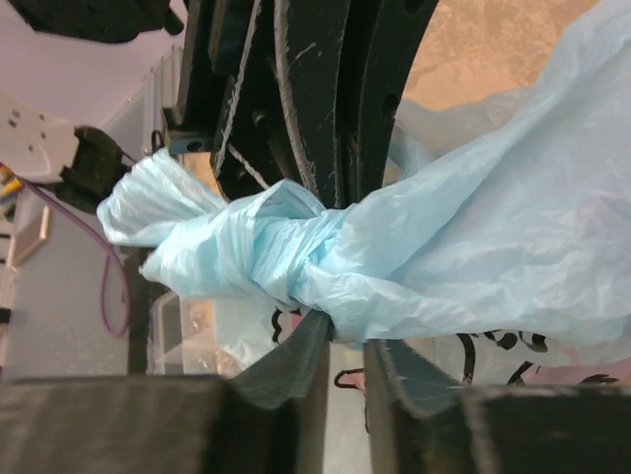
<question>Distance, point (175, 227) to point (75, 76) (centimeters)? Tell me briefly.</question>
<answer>As the crow flies, point (175, 227) to point (75, 76) is 73.8 centimeters.</answer>
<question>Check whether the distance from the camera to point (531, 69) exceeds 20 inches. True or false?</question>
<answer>False</answer>
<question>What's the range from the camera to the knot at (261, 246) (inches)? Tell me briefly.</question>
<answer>From where the picture was taken, the knot at (261, 246) is about 5.4 inches away.</answer>
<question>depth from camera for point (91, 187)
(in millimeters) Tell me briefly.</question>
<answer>From the viewpoint of this photo, point (91, 187) is 503 millimeters away.</answer>
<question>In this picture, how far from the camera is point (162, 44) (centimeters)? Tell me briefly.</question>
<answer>Seen from the camera, point (162, 44) lies at a depth of 73.2 centimeters.</answer>
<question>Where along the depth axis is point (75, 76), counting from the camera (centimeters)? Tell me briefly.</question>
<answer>Seen from the camera, point (75, 76) lies at a depth of 74.9 centimeters.</answer>
